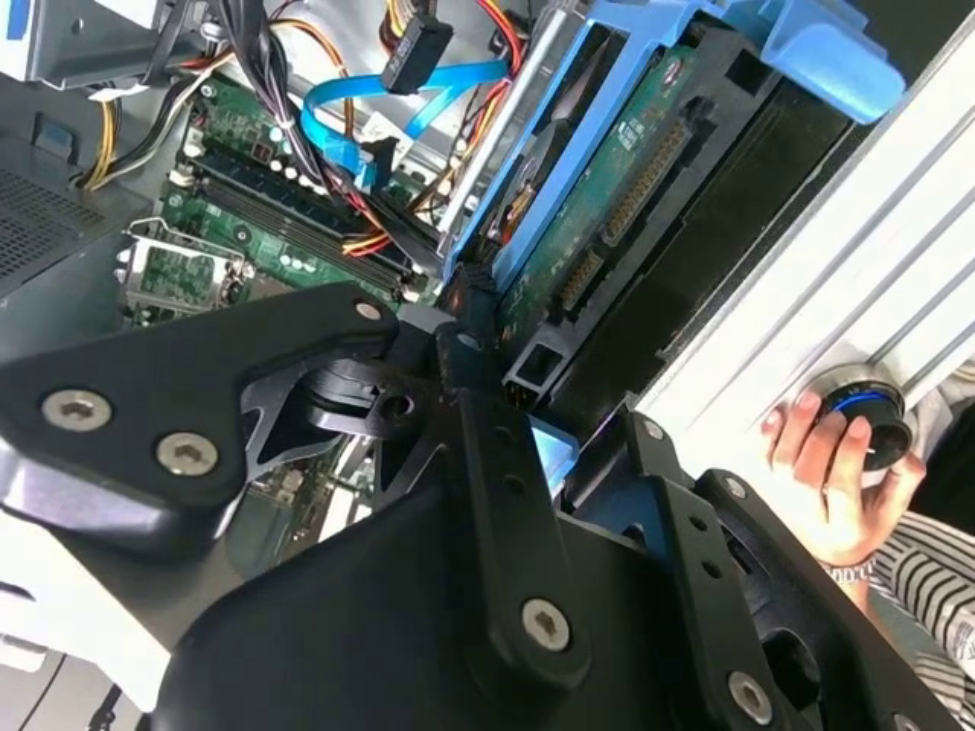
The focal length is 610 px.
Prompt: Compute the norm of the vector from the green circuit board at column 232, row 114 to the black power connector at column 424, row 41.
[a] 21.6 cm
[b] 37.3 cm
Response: a

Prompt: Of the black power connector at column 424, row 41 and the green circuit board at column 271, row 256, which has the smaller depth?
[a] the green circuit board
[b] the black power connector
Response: b

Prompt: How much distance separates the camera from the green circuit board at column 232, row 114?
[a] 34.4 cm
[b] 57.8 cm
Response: a

